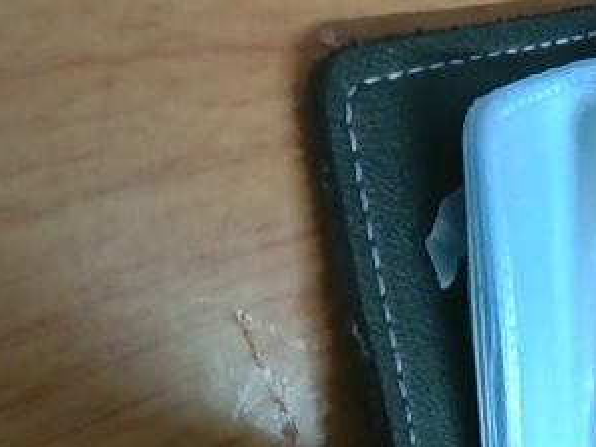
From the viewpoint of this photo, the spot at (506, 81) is 8.7 cm away.
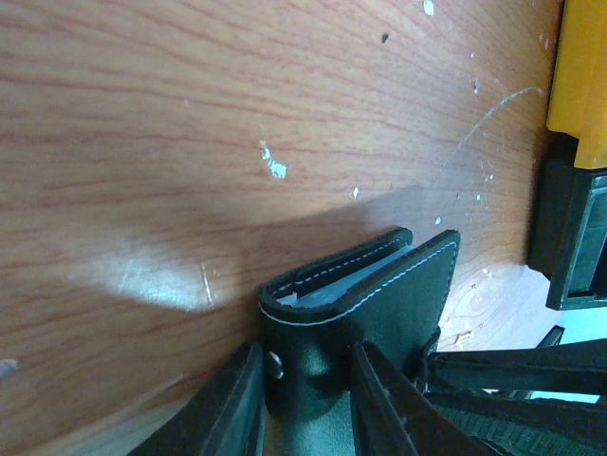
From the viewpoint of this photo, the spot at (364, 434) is 8.1 cm away.
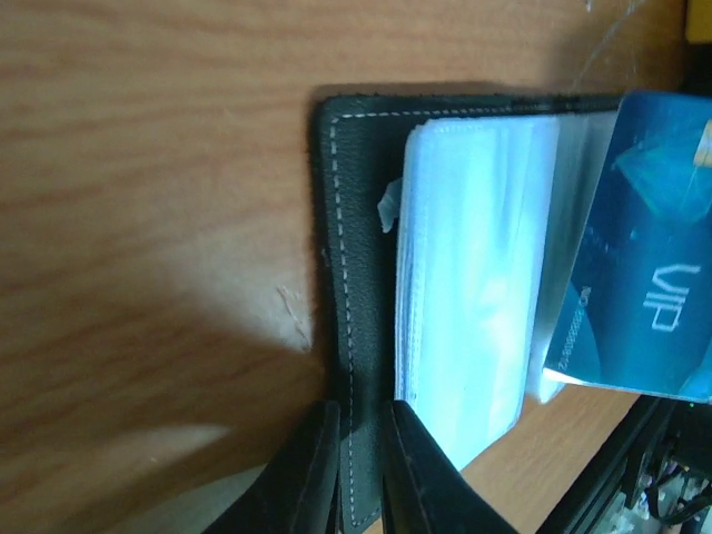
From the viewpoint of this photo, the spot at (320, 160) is 7.8 cm away.
